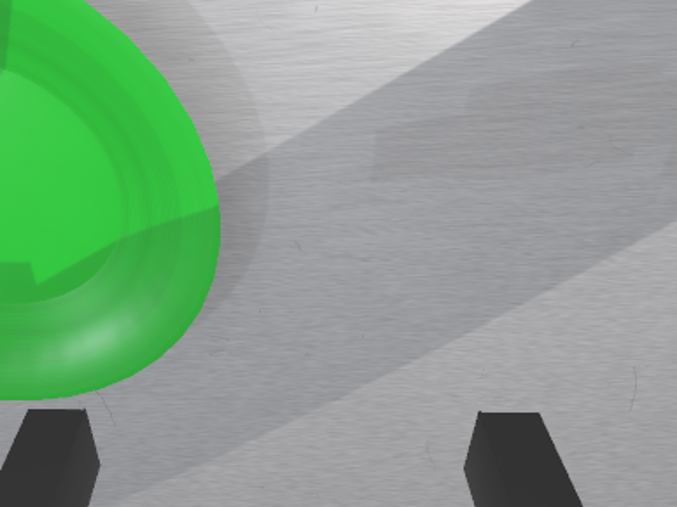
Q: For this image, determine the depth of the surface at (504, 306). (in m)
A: Approx. 0.26 meters.
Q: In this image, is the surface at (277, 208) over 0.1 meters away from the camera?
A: Yes.
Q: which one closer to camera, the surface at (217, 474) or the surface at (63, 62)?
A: The surface at (63, 62).
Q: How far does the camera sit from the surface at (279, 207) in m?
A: Approx. 0.23 meters.
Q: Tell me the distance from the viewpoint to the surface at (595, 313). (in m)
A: Approx. 0.27 meters.
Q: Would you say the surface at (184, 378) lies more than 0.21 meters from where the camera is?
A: Yes.
